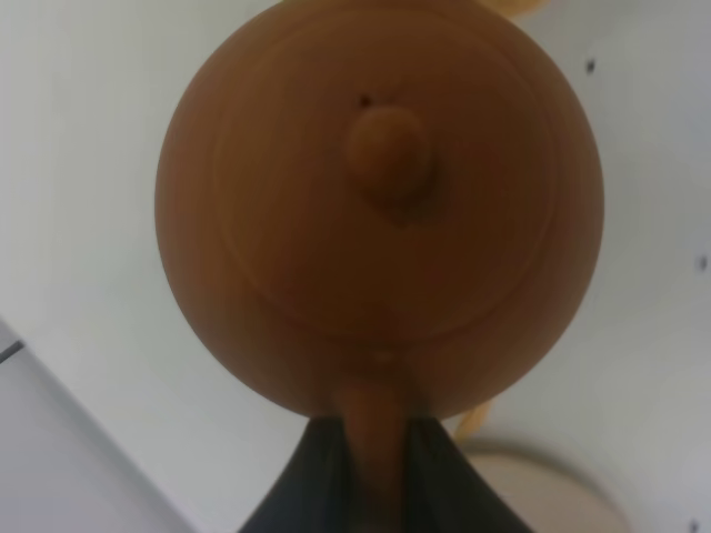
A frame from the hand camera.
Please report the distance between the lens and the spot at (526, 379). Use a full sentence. From the lens, the spot at (526, 379) is about 0.270 metres away.
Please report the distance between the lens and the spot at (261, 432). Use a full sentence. From the lens, the spot at (261, 432) is about 0.347 metres away.
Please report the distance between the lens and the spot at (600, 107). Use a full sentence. From the lens, the spot at (600, 107) is about 0.204 metres away.
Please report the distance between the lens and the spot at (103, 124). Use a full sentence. From the lens, the spot at (103, 124) is about 0.282 metres away.
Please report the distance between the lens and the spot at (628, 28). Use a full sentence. From the lens, the spot at (628, 28) is about 0.190 metres away.
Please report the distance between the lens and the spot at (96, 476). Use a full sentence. From the lens, the spot at (96, 476) is about 0.391 metres away.
